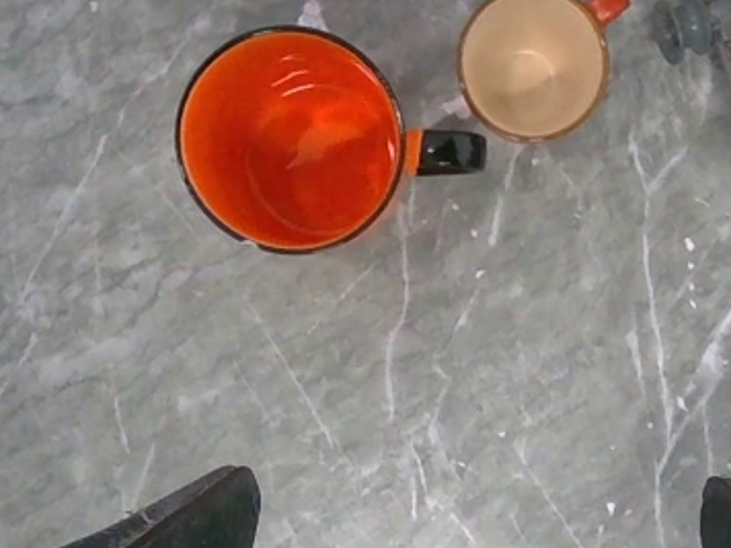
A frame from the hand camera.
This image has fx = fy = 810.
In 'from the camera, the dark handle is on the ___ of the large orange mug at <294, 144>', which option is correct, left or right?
right

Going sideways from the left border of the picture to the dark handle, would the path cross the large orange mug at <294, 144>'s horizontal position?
yes

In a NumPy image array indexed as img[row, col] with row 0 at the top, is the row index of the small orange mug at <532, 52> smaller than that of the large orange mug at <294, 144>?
yes

